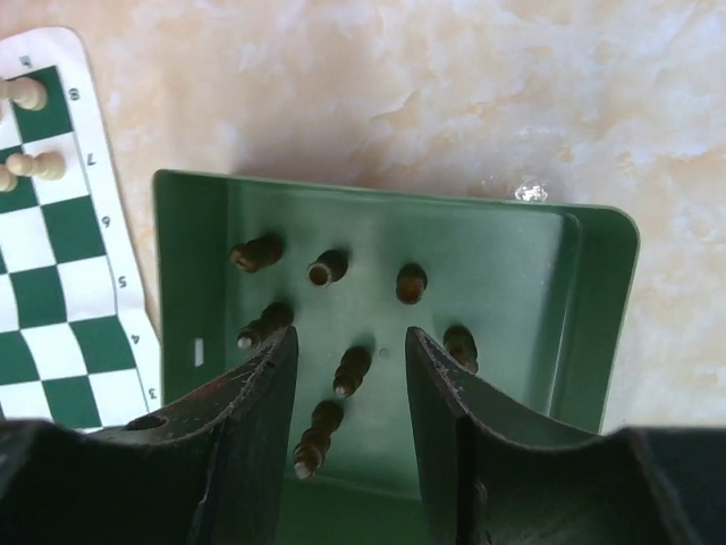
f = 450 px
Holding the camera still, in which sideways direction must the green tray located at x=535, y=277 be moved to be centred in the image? Left.
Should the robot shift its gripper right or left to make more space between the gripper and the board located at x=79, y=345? Right.
